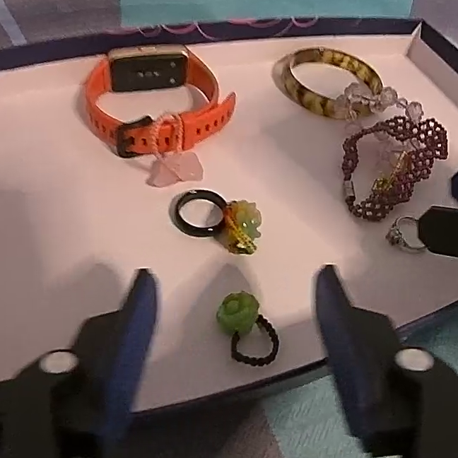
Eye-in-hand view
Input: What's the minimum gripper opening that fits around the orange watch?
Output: Roughly 67 millimetres
